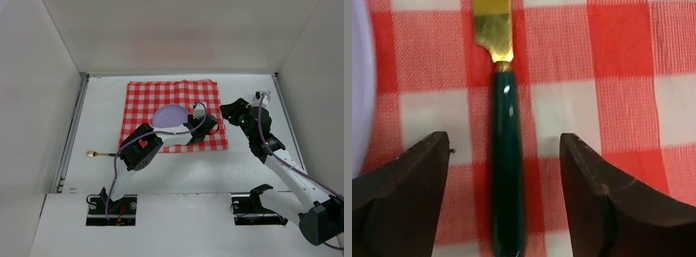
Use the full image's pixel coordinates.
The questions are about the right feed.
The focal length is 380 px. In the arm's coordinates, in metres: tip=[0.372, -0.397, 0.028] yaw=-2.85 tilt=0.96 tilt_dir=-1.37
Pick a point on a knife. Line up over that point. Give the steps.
Knife: pixel (496, 52)
Where the gripper would land: (508, 140)
Gap right in the picture ≈ -0.005 m
Gap up in the picture ≈ 0.036 m
Picture right, in the arm's axes = (cos(yaw), sin(yaw)) = (cos(-2.85), sin(-2.85)) = (-0.958, -0.287)
Picture up, in the arm's axes = (-sin(yaw), cos(yaw)) = (0.287, -0.958)
Move = gap right · picture right + gap up · picture up = -0.005 · (-0.958, -0.287) + 0.036 · (0.287, -0.958) = (0.015, -0.033) m
Goal = tip + move = (0.372, -0.397) + (0.015, -0.033) = (0.387, -0.430) m
Distance to move = √(0.015² + (-0.033)²) = 0.036 m
Lined up before the move (within 0.02 m)? 0.036 ≥ 0.02, so no
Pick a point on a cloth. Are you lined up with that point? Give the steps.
Cloth: pixel (626, 47)
Where the gripper would land: (508, 140)
Gap right in the picture ≈ 0.053 m
Gap up in the picture ≈ 0.040 m
Picture right, in the arm's axes = (cos(yaw), sin(yaw)) = (cos(-2.85), sin(-2.85)) = (-0.958, -0.287)
Picture up, in the arm's axes = (-sin(yaw), cos(yaw)) = (0.287, -0.958)
Move = gap right · picture right + gap up · picture up = 0.053 · (-0.958, -0.287) + 0.040 · (0.287, -0.958) = (-0.039, -0.054) m
Goal = tip + move = (0.372, -0.397) + (-0.039, -0.054) = (0.333, -0.451) m
Distance to move = √((-0.039)² + (-0.054)²) = 0.067 m
Lined up (within 0.02 m)? 0.067 ≥ 0.02, so no
